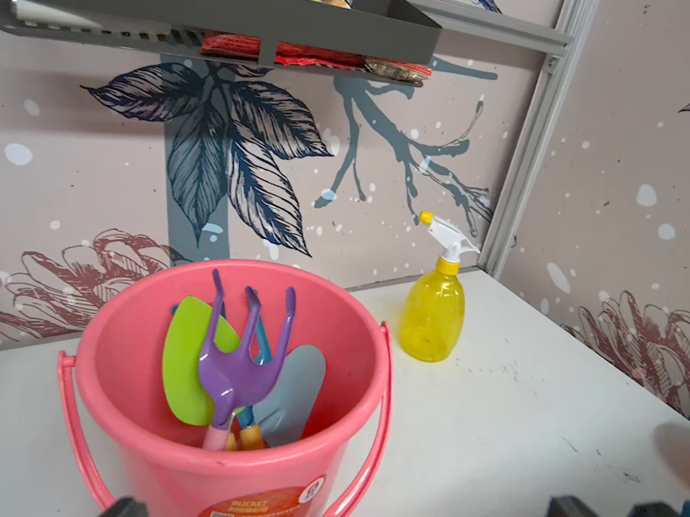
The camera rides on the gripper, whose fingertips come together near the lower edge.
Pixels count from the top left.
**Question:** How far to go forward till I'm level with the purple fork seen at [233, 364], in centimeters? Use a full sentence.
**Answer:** For the fingertips to be even with the purple fork seen at [233, 364], the arm must advance 21.3 cm.

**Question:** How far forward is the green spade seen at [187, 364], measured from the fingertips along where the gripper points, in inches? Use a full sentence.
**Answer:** The approach-axis offset between the TCP and the green spade seen at [187, 364] is 8.6 in.

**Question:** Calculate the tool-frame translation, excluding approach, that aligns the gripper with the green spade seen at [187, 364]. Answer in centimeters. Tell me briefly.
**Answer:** Move 13.3 cm left and 13.1 cm down.

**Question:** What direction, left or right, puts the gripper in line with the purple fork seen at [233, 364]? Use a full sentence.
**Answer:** To line up with the purple fork seen at [233, 364], the gripper must shift left.

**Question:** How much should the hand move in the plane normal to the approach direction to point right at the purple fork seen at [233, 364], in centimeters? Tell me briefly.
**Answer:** Move 9.3 cm left and 12.7 cm down.

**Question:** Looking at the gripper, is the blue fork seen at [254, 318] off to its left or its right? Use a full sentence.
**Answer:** To reach the blue fork seen at [254, 318], the hand has to go left.

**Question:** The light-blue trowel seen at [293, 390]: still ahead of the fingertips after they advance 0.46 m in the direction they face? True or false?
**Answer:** False.

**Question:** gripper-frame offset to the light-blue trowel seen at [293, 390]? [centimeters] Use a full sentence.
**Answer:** Move the gripper 5.2 cm left, 18.0 cm down and 24.4 cm forward.

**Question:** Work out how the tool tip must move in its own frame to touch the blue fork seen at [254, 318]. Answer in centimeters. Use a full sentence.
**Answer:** It's 7.7 cm left, 9.8 cm down and 23.2 cm forward in the gripper's frame.

